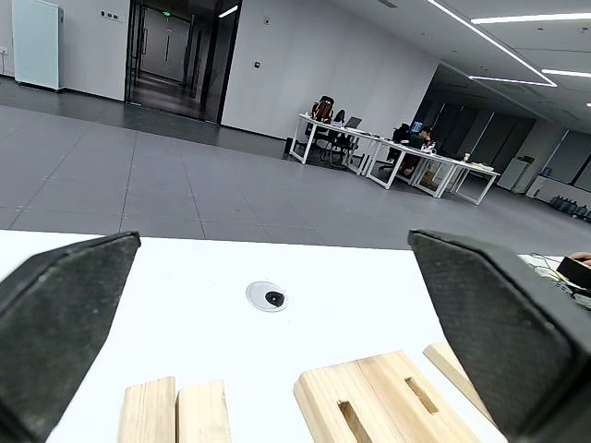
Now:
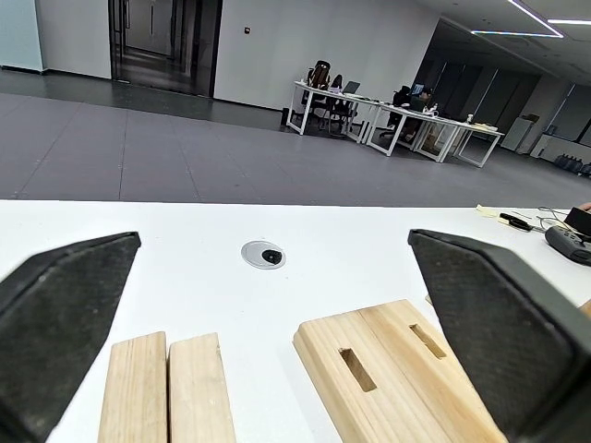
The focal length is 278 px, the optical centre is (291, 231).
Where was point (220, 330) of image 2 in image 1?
[225, 377]
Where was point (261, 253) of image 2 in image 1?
[265, 294]
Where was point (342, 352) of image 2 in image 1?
[340, 404]
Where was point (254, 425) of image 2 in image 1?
out of view
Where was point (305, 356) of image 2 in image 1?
[304, 407]
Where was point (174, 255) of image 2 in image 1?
[184, 294]
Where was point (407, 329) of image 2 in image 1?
[402, 382]
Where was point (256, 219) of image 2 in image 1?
[260, 257]
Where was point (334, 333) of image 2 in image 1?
[333, 384]
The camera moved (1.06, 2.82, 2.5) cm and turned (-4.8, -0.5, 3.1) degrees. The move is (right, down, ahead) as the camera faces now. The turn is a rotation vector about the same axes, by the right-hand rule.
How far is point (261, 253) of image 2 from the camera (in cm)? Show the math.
Match in image 1: (265, 294)
Lens distortion: small
Corrected for the turn = (265, 294) rotated by (4.8, 0.5, -3.1) degrees = (271, 271)
Shift in y = 271 - 253 = 18 px
Pixels from centre = 271 - 231 = 40 px
Depth = (focal length * move down - pixels from centre * move ahead) / shift = (278 * 2.82 - 40 * 2.5) / 18 = (783.96 - 100) / 18 = 683.96 / 18 = 38.0 cm
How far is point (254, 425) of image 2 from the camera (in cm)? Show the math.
Match in image 1: out of view, so can't triangulate
Depth by eye ≈ 19.4 cm
